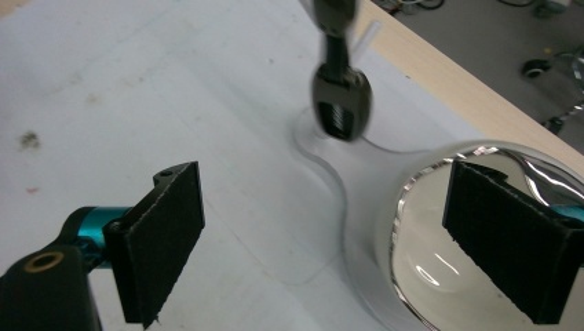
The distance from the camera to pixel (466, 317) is 21.7 cm.
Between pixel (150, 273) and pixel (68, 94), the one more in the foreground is pixel (150, 273).
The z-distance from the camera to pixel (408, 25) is 114.7 cm.
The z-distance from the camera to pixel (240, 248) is 26.5 cm.
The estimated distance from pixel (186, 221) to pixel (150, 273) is 1.9 cm.
